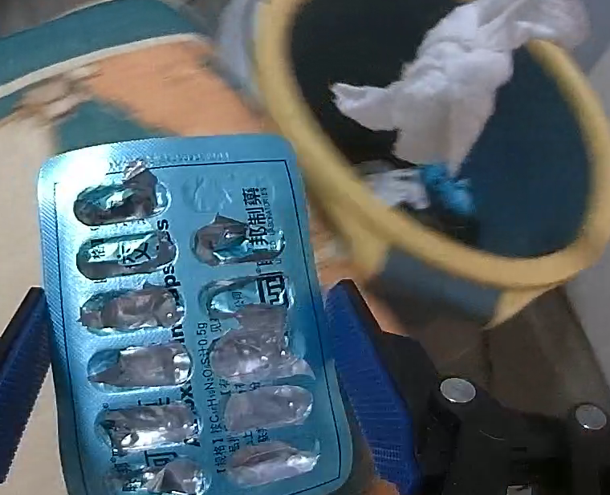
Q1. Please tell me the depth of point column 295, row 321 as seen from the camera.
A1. 0.117 metres

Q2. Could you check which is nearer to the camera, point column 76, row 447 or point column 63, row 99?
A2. Point column 76, row 447

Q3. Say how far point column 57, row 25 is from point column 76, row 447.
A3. 0.260 metres

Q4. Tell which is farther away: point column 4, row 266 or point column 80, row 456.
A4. Point column 4, row 266

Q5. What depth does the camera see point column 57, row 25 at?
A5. 0.252 metres

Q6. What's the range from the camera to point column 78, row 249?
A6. 0.105 metres

